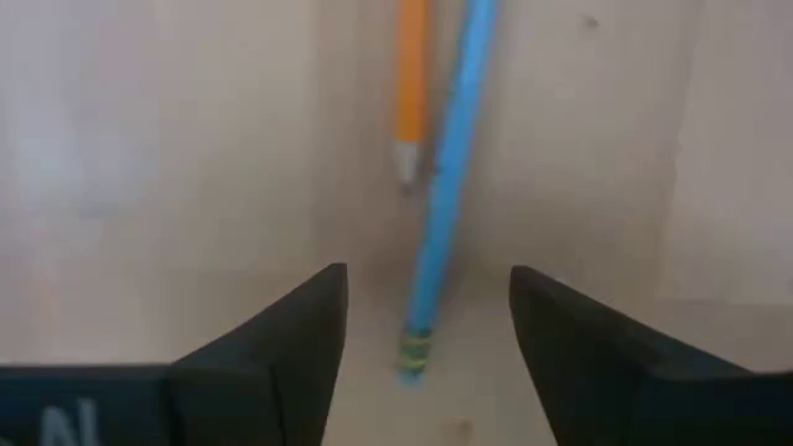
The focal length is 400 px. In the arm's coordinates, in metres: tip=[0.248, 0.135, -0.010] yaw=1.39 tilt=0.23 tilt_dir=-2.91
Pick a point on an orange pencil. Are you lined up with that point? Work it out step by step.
Orange pencil: at (411, 86)
Going straight down, the gripper lands at: (436, 290)
Offset right in the image ≈ -0.007 m
Offset up in the image ≈ 0.053 m
Image right, in the arm's axes = (cos(yaw), sin(yaw)) = (cos(1.39), sin(1.39)) = (0.180, 0.984)
Image up, in the arm's axes = (-sin(yaw), cos(yaw)) = (-0.984, 0.180)
Move = offset right × image right + offset up × image up = -0.007 × (0.180, 0.984) + 0.053 × (-0.984, 0.180) = (-0.053, 0.003) m
New position = tip + move = (0.248, 0.135) + (-0.053, 0.003) = (0.195, 0.138) m
Length of the move = √((-0.053)² + 0.003²) = 0.053 m
Lined up (within 0.02 m)? 0.053 ≥ 0.02, so no
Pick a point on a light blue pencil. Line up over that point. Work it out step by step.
Light blue pencil: at (449, 186)
Going straight down, the gripper lands at: (436, 290)
Offset right in the image ≈ 0.003 m
Offset up in the image ≈ 0.028 m
Image right, in the arm's axes = (cos(yaw), sin(yaw)) = (cos(1.39), sin(1.39)) = (0.180, 0.984)
Image up, in the arm's axes = (-sin(yaw), cos(yaw)) = (-0.984, 0.180)
Move = offset right × image right + offset up × image up = 0.003 × (0.180, 0.984) + 0.028 × (-0.984, 0.180) = (-0.027, 0.008) m
New position = tip + move = (0.248, 0.135) + (-0.027, 0.008) = (0.221, 0.143) m
Length of the move = √((-0.027)² + 0.008²) = 0.028 m
Lined up before moving (within 0.02 m)? 0.028 ≥ 0.02, so no
